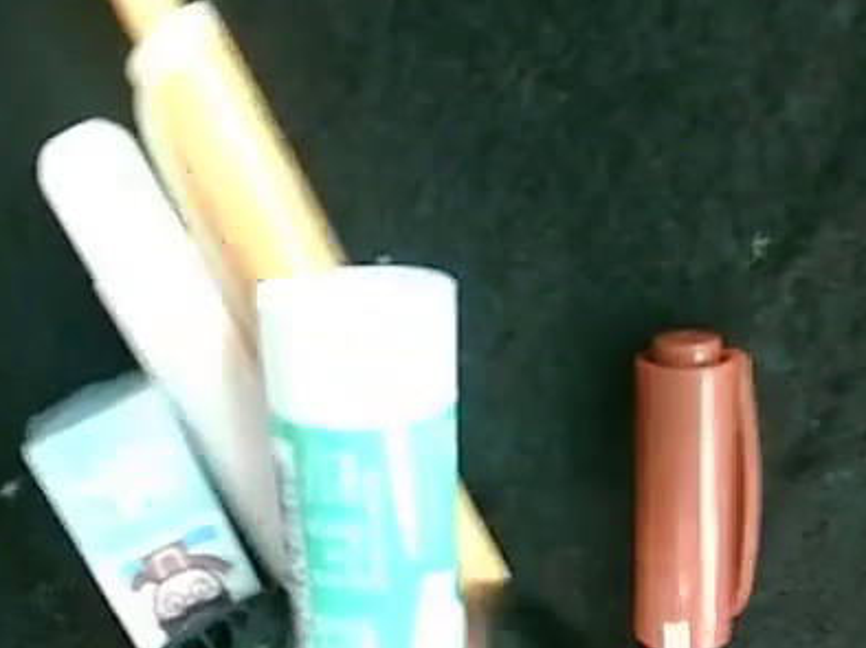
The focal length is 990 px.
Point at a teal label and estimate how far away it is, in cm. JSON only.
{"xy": [363, 493], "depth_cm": 11.0}
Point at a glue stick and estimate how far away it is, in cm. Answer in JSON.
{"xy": [359, 356], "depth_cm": 10.7}
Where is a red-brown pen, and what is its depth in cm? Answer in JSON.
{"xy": [695, 405], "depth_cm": 12.4}
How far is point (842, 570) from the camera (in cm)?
14.6
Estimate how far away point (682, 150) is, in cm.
12.2
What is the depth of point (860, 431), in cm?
13.7
